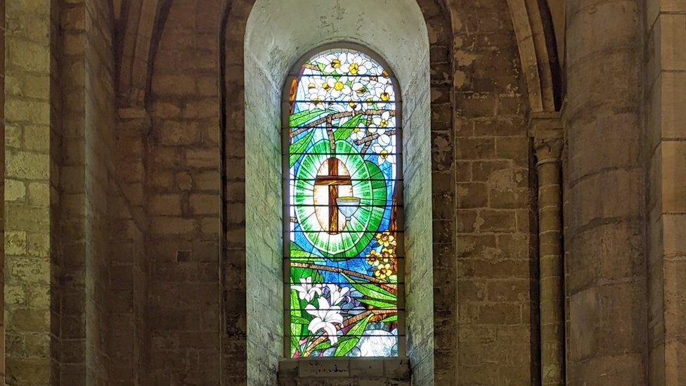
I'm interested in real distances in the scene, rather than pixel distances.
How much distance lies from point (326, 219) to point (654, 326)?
21.0 feet

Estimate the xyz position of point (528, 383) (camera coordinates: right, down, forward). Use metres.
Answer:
(1.43, 1.47, 11.37)

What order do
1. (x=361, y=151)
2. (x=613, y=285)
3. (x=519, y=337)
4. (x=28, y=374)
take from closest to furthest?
1. (x=613, y=285)
2. (x=28, y=374)
3. (x=519, y=337)
4. (x=361, y=151)

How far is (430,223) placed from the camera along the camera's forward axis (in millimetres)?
11977

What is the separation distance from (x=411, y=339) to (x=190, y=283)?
86.5 inches

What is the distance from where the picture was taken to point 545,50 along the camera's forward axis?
11836 millimetres

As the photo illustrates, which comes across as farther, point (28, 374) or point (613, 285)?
point (28, 374)

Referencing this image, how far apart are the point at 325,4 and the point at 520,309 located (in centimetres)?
332

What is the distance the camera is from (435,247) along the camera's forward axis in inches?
466

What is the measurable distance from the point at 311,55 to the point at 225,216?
2525 mm

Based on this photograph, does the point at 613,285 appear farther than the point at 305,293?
No

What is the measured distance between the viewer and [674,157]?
7.26m

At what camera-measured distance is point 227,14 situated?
1212 centimetres

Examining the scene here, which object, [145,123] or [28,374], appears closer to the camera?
[28,374]

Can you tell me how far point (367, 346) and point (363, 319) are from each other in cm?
27

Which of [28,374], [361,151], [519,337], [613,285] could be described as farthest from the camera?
[361,151]

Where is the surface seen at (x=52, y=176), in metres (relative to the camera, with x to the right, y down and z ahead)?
(-1.99, -0.11, 10.11)

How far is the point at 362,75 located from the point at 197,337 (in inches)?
135

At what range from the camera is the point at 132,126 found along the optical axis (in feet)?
38.4

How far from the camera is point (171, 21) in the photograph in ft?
39.5

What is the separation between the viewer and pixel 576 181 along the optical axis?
7.68 meters

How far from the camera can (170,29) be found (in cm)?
1203

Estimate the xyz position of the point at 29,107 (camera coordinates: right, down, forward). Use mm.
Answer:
(-2134, -584, 10055)
